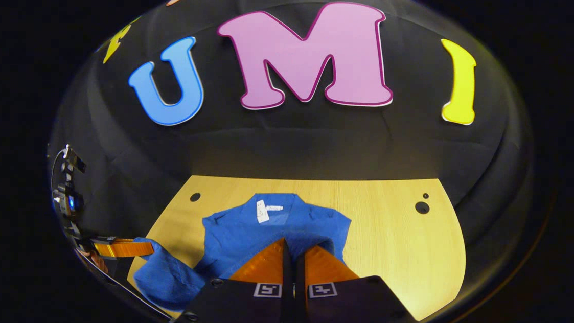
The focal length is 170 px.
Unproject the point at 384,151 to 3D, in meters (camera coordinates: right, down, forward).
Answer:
(0.279, -0.036, 0.410)

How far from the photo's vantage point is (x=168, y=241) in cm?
42.3

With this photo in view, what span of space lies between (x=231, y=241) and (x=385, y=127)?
0.550 metres

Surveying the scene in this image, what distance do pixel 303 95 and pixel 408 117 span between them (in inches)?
10.36

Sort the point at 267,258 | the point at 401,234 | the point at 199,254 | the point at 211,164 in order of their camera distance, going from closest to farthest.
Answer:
the point at 267,258 < the point at 401,234 < the point at 199,254 < the point at 211,164

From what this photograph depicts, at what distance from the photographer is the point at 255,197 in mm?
541

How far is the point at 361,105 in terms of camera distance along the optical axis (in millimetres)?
322

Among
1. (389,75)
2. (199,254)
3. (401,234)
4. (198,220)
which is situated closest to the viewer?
(389,75)

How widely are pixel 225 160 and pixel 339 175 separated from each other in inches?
16.45

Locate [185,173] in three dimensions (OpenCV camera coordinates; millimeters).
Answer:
(-519, 62, 719)

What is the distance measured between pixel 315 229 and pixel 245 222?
0.219 meters

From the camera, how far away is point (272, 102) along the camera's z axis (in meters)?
0.373

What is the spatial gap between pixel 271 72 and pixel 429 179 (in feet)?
2.192

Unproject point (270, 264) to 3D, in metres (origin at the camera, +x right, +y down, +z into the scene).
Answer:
(-0.011, 0.076, 0.086)

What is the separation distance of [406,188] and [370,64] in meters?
0.461

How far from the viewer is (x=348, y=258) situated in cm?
31.2

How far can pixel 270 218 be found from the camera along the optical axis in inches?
18.20

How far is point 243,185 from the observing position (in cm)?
62.8

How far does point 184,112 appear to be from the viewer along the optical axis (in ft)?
1.392

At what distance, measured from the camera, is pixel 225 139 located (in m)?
0.499

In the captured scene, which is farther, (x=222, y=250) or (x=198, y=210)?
(x=198, y=210)

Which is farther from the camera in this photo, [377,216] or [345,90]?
[377,216]

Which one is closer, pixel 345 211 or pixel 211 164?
pixel 345 211
